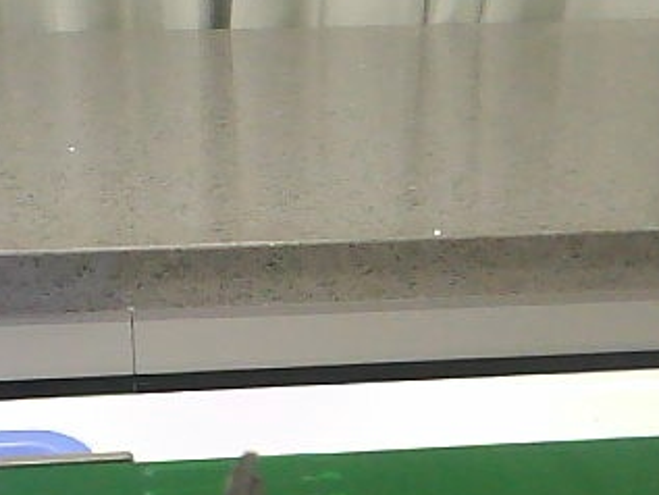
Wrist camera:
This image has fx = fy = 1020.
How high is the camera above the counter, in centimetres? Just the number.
22.8

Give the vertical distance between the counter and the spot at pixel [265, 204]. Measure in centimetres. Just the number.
0.0

